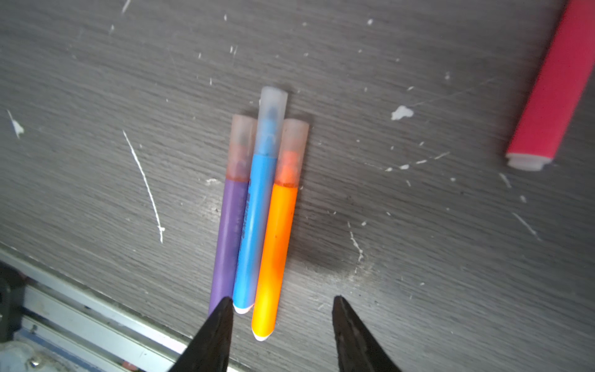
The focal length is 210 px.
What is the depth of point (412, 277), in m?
0.13
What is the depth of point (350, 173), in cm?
12.4
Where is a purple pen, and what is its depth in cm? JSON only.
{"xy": [242, 123], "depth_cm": 11.8}
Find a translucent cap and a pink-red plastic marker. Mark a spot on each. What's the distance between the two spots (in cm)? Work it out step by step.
Translucent cap: pixel (294, 138), depth: about 11.5 cm
Pink-red plastic marker: pixel (530, 141), depth: about 9.8 cm
Difference in the image plane: about 11.1 cm
Depth difference = 11.5 - 9.8 = 1.7 cm
Distance = sqrt(difference in the image plane^2 + depth difference^2) = sqrt(11.1^2 + 1.7^2) = 11.2 cm
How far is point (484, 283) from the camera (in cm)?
11.9
